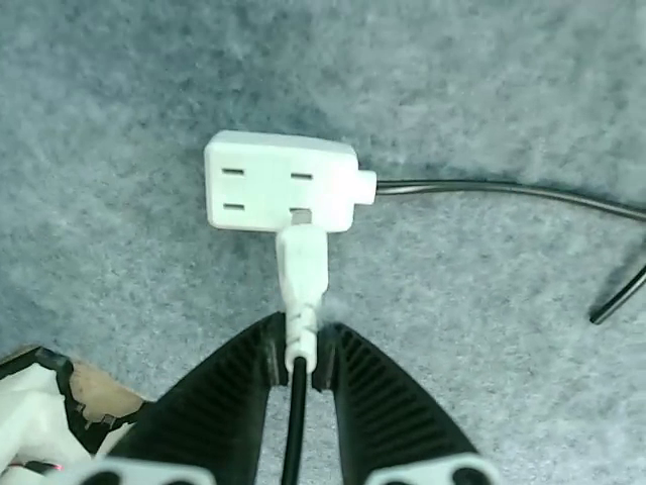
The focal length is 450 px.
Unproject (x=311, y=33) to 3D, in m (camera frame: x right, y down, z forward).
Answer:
(-0.007, -0.065, 0.142)

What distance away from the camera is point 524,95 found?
0.15 m

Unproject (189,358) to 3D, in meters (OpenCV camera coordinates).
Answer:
(-0.062, 0.049, 0.196)

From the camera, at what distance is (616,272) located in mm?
181

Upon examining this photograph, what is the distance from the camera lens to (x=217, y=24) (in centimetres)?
14.0

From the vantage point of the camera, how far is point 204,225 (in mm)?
172

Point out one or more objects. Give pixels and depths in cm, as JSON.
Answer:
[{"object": "white two-prong plug", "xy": [301, 271], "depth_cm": 12.4}, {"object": "white outlet block", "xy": [274, 182], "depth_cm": 14.5}]

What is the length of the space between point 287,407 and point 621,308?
151 mm

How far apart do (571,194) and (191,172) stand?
0.14 metres

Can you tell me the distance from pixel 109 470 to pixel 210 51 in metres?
0.12

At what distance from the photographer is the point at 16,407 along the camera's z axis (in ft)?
0.56

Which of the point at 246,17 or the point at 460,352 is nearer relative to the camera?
the point at 246,17

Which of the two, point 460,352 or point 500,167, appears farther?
point 460,352

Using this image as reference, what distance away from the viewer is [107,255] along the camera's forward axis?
0.583 ft

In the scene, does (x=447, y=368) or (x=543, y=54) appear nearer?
(x=543, y=54)

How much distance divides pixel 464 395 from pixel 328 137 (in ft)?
0.44

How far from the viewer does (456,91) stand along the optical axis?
15.0cm

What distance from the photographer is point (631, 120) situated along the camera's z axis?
0.506ft
